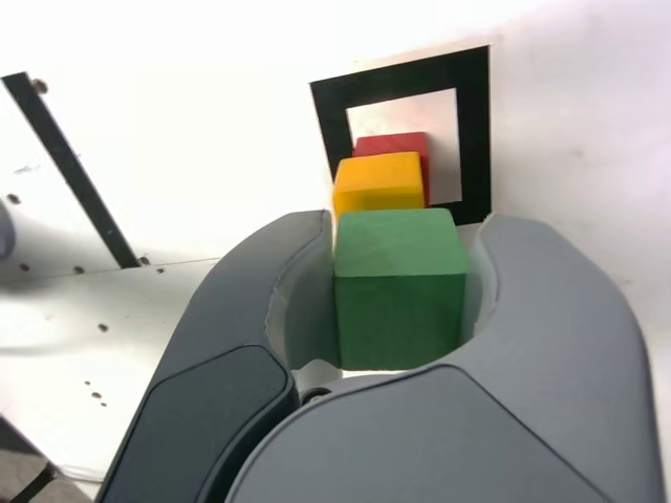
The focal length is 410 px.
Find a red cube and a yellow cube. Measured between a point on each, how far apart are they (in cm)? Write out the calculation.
Red cube: pixel (406, 141), depth ≈ 23.3 cm
Yellow cube: pixel (373, 182), depth ≈ 18.2 cm
Gap across the image ≈ 4.0 cm
Depth gap = 23.3 - 18.2 = 5.1 cm
Straight-line distance = √(gap across the image² + depth gap²) = √(4.0² + 5.1²) = 6.5 cm
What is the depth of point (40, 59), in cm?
24.3
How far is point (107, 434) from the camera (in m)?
0.489
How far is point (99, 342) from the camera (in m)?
0.389
